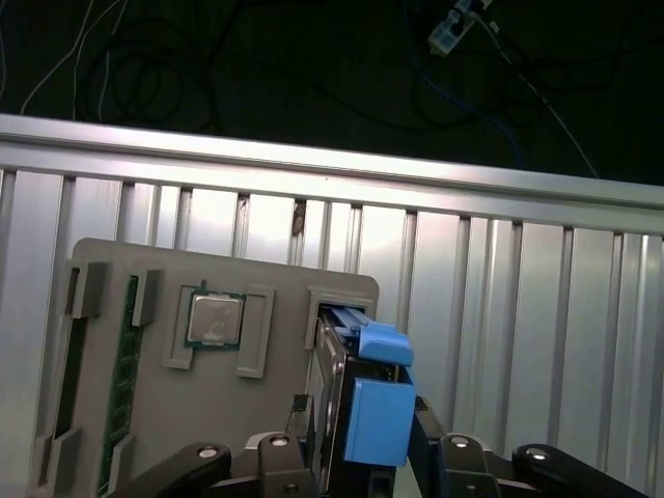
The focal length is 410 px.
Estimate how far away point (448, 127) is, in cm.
114.2
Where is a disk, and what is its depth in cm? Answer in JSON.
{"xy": [376, 409], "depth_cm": 12.9}
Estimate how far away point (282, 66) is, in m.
1.110
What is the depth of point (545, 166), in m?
1.159
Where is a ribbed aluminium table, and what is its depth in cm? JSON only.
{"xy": [498, 311], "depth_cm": 29.8}
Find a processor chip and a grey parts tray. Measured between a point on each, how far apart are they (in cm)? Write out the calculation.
Processor chip: at (215, 320), depth: about 26.8 cm
Grey parts tray: at (157, 436), depth: about 27.3 cm
Difference in the image plane: about 8.9 cm
Depth difference = 27.3 - 26.8 = 0.5 cm
Distance = sqrt(difference in the image plane^2 + depth difference^2) = sqrt(8.9^2 + 0.5^2) = 8.9 cm
